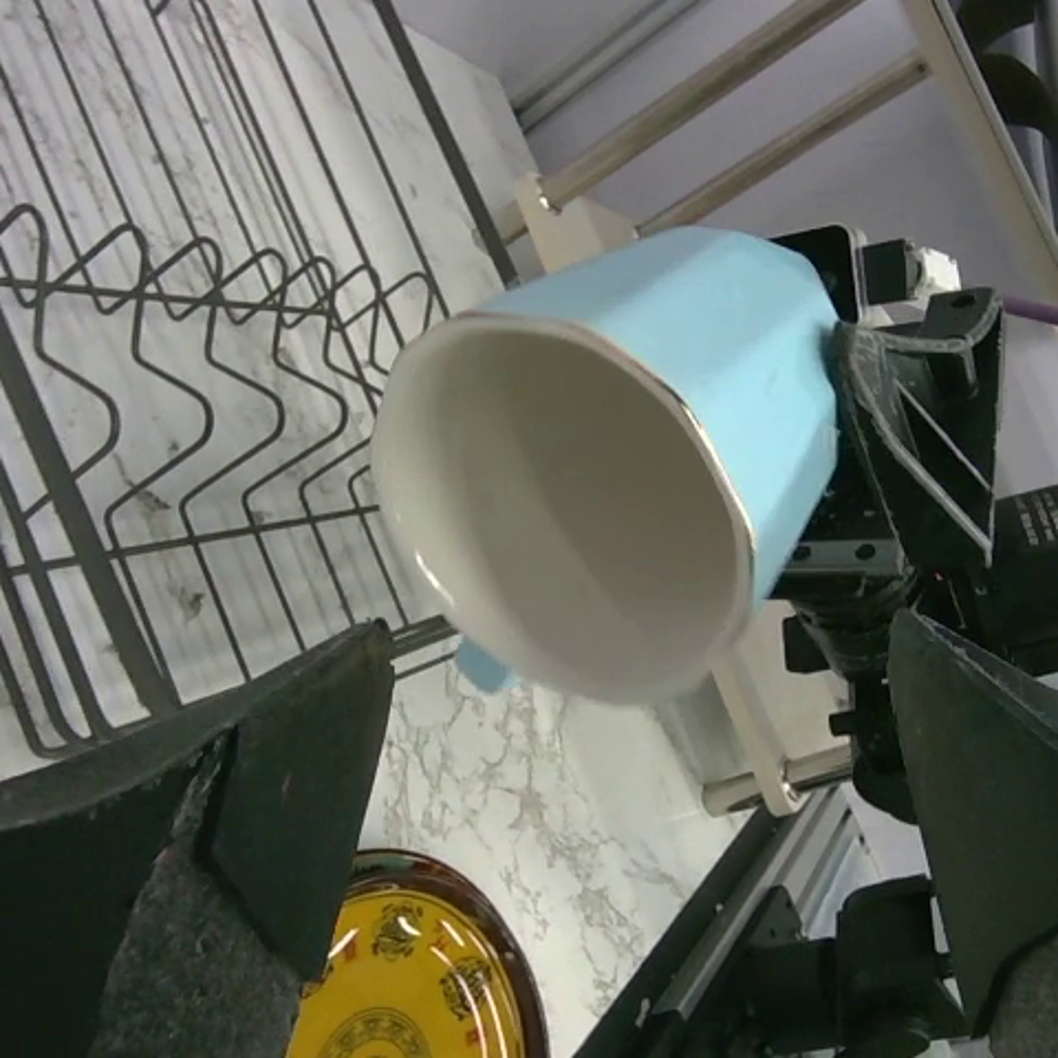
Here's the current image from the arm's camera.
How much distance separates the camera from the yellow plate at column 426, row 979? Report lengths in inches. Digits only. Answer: 13.6
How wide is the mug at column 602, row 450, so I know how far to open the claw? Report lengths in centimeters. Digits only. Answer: 9.7
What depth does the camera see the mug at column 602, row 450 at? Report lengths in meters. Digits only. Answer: 0.182
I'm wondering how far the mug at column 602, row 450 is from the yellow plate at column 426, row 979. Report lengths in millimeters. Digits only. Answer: 268
